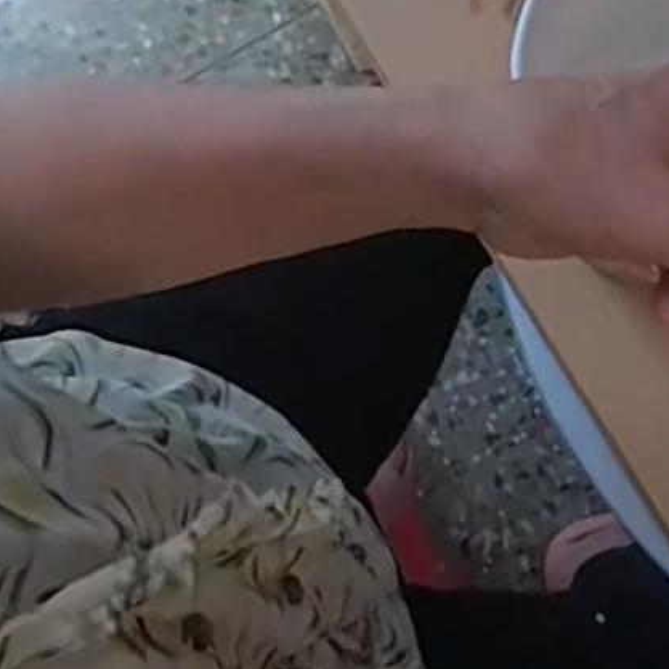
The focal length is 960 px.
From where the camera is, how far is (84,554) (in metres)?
0.275

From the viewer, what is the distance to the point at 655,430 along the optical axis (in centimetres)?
52.9

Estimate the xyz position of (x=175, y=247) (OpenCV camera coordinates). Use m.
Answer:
(-0.055, -0.032, 0.350)

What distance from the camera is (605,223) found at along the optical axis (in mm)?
261

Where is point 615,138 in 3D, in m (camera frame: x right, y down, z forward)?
(0.079, -0.055, 0.257)

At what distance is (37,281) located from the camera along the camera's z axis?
368 mm

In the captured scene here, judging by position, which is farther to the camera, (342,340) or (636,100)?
(342,340)

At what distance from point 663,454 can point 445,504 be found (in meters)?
0.594

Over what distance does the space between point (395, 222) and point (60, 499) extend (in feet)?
0.423

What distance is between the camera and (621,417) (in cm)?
53.4

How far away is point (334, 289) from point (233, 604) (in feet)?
1.455

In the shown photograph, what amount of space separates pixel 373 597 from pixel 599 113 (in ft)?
0.861

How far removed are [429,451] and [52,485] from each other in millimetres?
846

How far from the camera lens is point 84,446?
306 millimetres

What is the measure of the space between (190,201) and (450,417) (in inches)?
32.10

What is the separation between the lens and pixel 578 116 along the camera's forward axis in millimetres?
261

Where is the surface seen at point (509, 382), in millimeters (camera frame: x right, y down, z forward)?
(201, 53, 1095)

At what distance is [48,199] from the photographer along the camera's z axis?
0.330 meters

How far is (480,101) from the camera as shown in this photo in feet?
0.907
